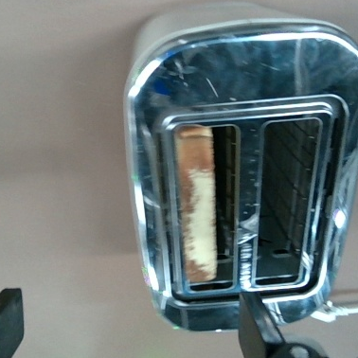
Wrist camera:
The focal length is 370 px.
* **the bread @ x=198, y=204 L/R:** right
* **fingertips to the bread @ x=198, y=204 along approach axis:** 9 cm
